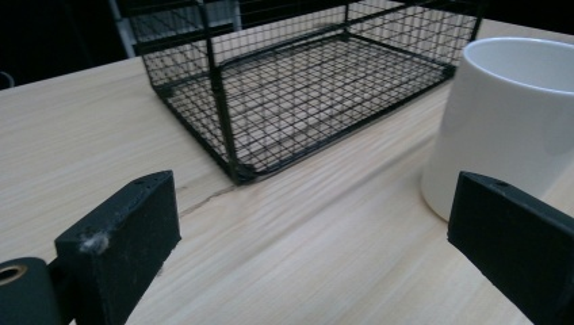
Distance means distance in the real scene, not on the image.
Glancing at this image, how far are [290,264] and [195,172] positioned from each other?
113 millimetres

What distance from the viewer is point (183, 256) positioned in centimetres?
17.9

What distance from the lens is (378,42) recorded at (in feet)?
1.495

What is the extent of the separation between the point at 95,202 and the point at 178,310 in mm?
115

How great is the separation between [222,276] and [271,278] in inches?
1.11

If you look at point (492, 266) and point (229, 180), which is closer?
point (492, 266)

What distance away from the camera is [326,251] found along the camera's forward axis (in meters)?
0.180

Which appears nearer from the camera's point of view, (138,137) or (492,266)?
(492,266)

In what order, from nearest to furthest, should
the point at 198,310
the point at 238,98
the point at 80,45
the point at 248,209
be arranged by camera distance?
the point at 198,310, the point at 248,209, the point at 238,98, the point at 80,45

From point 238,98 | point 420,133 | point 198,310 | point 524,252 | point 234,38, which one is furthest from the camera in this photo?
point 234,38

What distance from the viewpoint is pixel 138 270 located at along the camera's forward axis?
6.8cm

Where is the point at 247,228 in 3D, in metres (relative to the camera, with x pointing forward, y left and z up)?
(0.195, 0.027, -0.043)

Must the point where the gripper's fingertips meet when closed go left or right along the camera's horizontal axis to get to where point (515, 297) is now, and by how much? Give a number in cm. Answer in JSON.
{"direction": "right", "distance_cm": 4.7}

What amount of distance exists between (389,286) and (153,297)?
0.130 meters

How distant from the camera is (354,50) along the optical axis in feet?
1.454

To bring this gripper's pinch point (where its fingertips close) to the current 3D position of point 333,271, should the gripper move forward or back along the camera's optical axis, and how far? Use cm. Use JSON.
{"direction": "forward", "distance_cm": 5.6}

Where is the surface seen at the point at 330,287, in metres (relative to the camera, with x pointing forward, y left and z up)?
(0.163, -0.024, -0.069)

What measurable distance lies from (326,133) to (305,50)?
0.726ft

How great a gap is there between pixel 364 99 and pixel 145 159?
0.745 feet

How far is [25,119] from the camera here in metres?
0.310

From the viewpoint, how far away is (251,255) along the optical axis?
17.9 centimetres

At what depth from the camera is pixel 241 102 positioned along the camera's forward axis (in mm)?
322

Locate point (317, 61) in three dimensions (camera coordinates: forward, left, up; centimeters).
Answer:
(41.1, -4.2, 14.1)

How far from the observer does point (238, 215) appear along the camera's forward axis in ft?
0.667

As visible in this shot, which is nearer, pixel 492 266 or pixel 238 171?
pixel 492 266

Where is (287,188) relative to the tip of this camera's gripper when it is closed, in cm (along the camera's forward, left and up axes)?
(10.9, 0.9, -1.2)

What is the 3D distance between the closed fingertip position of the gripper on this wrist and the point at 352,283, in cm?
8.3
